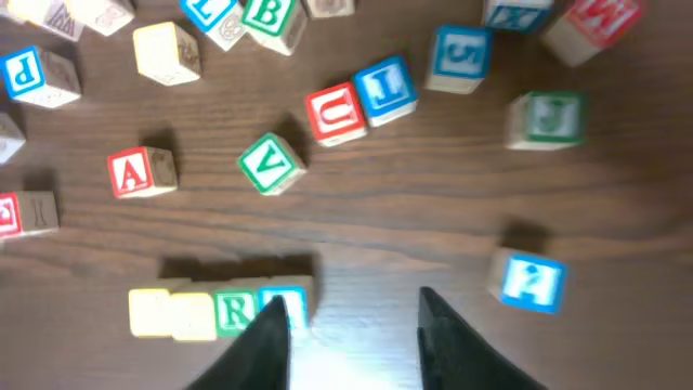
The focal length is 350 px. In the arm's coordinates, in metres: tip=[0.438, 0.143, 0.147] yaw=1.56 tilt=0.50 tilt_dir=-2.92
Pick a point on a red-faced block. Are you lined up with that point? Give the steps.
Red-faced block: pixel (141, 167)
Where the gripper would land: (370, 255)
Error right in the picture ≈ -0.152 m
Error up in the picture ≈ 0.058 m
Picture right, in the arm's axes = (cos(yaw), sin(yaw)) = (cos(1.56), sin(1.56)) = (0.011, 1.000)
Picture up, in the arm's axes = (-sin(yaw), cos(yaw)) = (-1.000, 0.011)
Move = error right × picture right + error up × picture up = -0.152 × (0.011, 1.000) + 0.058 × (-1.000, 0.011) = (-0.060, -0.151) m
New position = tip + move = (0.438, 0.143) + (-0.060, -0.151) = (0.378, -0.008) m
Length of the move = √((-0.060)² + (-0.151)²) = 0.162 m
Lined up (within 0.02 m)? 0.162 ≥ 0.02, so no
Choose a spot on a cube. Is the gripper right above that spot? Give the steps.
Cube: pixel (167, 54)
Where the gripper would land: (370, 255)
Error right in the picture ≈ -0.133 m
Error up in the picture ≈ 0.134 m
Picture right, in the arm's axes = (cos(yaw), sin(yaw)) = (cos(1.56), sin(1.56)) = (0.011, 1.000)
Picture up, in the arm's axes = (-sin(yaw), cos(yaw)) = (-1.000, 0.011)
Move = error right × picture right + error up × picture up = -0.133 × (0.011, 1.000) + 0.134 × (-1.000, 0.011) = (-0.135, -0.132) m
New position = tip + move = (0.438, 0.143) + (-0.135, -0.132) = (0.303, 0.011) m
Length of the move = √((-0.135)² + (-0.132)²) = 0.189 m
Lined up (within 0.02 m)? 0.189 ≥ 0.02, so no
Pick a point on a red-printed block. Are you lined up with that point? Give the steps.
Red-printed block: pixel (602, 17)
Where the gripper would land: (370, 255)
Error right in the picture ≈ 0.132 m
Error up in the picture ≈ 0.141 m
Picture right, in the arm's axes = (cos(yaw), sin(yaw)) = (cos(1.56), sin(1.56)) = (0.011, 1.000)
Picture up, in the arm's axes = (-sin(yaw), cos(yaw)) = (-1.000, 0.011)
Move = error right × picture right + error up × picture up = 0.132 × (0.011, 1.000) + 0.141 × (-1.000, 0.011) = (-0.140, 0.134) m
New position = tip + move = (0.438, 0.143) + (-0.140, 0.134) = (0.298, 0.277) m
Length of the move = √((-0.140)² + 0.134²) = 0.194 m
Lined up (within 0.02 m)? 0.194 ≥ 0.02, so no
